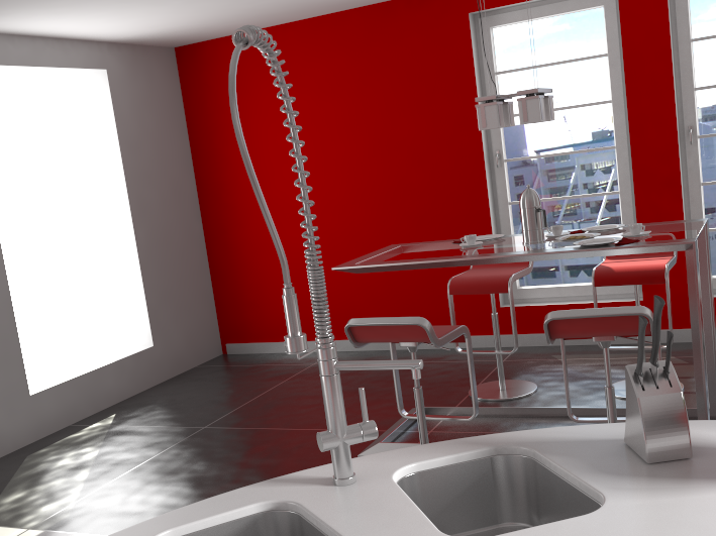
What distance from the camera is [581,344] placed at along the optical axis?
6386 millimetres

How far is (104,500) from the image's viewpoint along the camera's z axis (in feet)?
14.6

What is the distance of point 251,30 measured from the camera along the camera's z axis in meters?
1.61

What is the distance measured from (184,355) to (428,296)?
204 cm

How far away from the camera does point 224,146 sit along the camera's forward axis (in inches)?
289

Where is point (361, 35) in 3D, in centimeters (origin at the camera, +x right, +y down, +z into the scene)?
(2, -172, 670)

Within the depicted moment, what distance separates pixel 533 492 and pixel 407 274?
4963 mm

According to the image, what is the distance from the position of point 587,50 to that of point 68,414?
4.30m

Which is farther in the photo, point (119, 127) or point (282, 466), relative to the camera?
point (119, 127)

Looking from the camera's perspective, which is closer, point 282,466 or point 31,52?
point 282,466

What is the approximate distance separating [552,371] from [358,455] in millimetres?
1734

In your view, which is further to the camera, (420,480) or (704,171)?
(704,171)

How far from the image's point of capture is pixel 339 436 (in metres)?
1.82

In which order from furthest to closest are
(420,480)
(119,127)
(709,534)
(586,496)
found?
(119,127) → (420,480) → (586,496) → (709,534)

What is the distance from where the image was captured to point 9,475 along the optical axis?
5051mm

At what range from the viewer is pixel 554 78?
6296 millimetres

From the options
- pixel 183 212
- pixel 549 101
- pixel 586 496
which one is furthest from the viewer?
pixel 183 212

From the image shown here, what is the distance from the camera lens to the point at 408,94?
6619mm

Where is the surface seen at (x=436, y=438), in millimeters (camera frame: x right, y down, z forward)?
(419, 911, 4763)

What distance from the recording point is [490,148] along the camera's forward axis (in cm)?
657

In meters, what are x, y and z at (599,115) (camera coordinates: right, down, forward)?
(1.65, -1.04, 6.22)

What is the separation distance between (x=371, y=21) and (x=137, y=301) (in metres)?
2.74

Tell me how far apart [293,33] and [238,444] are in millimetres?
3355
